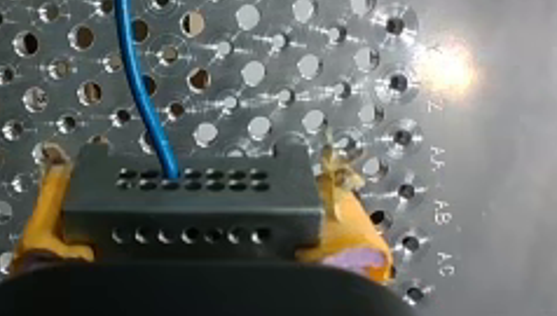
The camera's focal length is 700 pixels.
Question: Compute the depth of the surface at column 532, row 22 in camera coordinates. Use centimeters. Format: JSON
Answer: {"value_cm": 27.6}

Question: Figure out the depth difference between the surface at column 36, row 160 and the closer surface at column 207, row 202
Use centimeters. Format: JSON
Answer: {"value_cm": 15.2}

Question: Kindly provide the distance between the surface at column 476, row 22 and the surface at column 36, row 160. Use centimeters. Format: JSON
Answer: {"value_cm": 17.5}

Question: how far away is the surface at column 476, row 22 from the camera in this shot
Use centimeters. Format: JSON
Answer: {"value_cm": 27.4}

